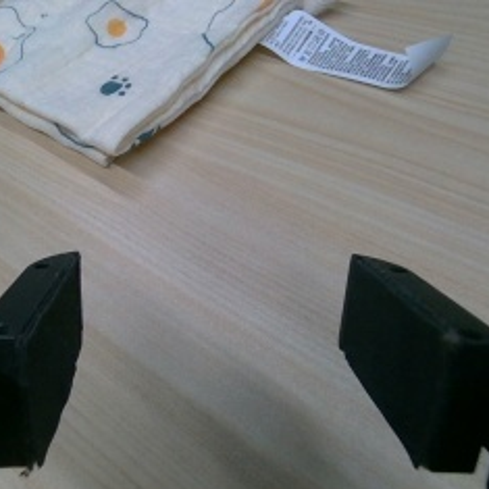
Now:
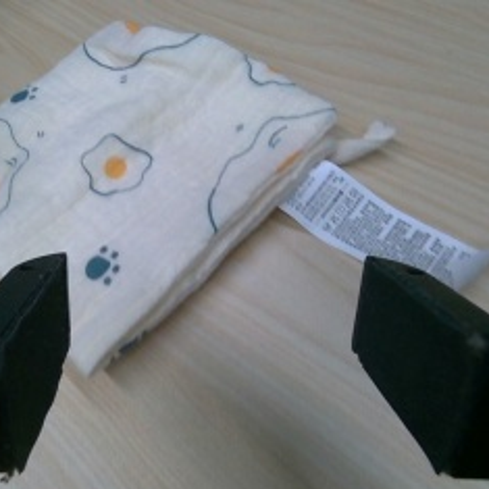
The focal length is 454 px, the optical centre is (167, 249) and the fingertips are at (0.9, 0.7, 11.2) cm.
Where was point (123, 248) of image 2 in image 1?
[132, 74]
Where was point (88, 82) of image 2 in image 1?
out of view
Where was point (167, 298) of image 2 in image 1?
[176, 99]
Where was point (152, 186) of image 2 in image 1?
[150, 37]
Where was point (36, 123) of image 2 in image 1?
[39, 7]
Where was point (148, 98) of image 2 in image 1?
out of view
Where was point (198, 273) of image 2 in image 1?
[200, 85]
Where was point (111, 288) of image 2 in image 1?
[125, 96]
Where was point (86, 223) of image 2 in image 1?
[95, 65]
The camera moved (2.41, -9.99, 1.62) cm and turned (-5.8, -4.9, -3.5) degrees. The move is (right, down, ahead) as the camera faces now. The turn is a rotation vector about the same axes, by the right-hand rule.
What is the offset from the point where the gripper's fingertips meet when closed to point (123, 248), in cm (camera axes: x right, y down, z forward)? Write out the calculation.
Same point in image 1: (132, 74)
Lens distortion: small
Corrected for the turn = (132, 74) rotated by (5.8, 4.9, 3.5) degrees = (183, 19)
Disparity in y = 19 - 248 = -229 px
Pixels from centre = 19 - 249 = -230 px
Depth = (focal length · move down - pixels from centre · move ahead) / disparity = (454 · (-9.99) - (-230) · 1.62) / (-229) = (-4535.46 - (-372.6)) / (-229) = -4162.86 / (-229) = 18.2 cm
Right of the camera = (x - centre x) · depth / focal length = (123 - 167) · 18.2 / 454 = -1.8 cm
Down from the camera = (y - centre y) · depth / focal length = (248 - 249) · 18.2 / 454 = 0.0 cm
Offset = (right, down, depth) - fingertips = (-1.8, 0.0, 18.2) - (0.9, 0.7, 11.2) = (-2.7, -0.7, 7.0) cm
Between the fingers? no
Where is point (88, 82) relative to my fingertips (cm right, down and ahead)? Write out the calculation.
Same point in image 1: out of view, so can't triangulate
Depth by eye ≈ 23.3 cm
Right of the camera = (x - centre x) · depth / focal length = (88 - 167) · 23.3 / 454 = -4.1 cm
Down from the camera = (y - centre y) · depth / focal length = (82 - 249) · 23.3 / 454 = -8.6 cm
Offset = (right, down, depth) - fingertips = (-4.1, -8.6, 23.3) - (0.9, 0.7, 11.2) = (-5.0, -9.3, 12.1) cm
Between the fingers? no
